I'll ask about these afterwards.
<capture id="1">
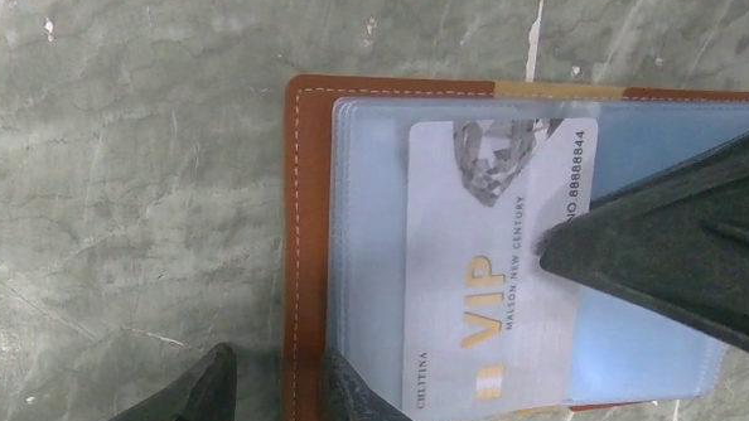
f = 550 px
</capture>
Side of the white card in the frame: right.
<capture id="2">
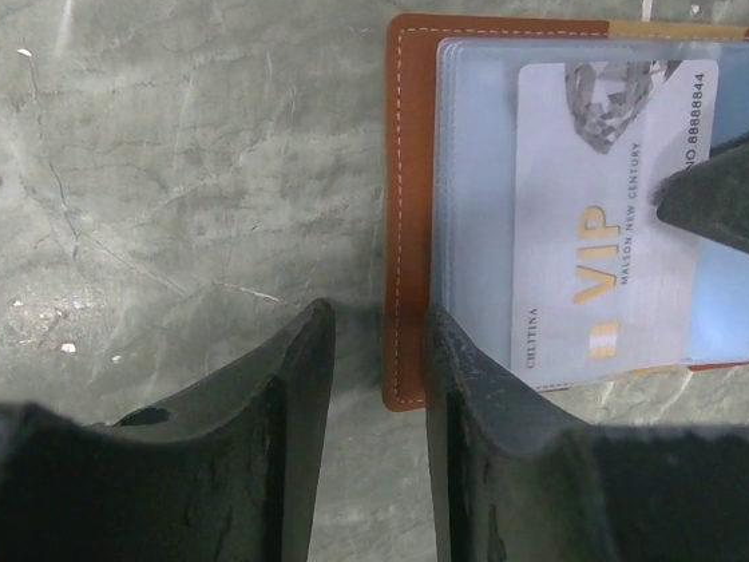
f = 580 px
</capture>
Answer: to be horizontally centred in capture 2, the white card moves left.
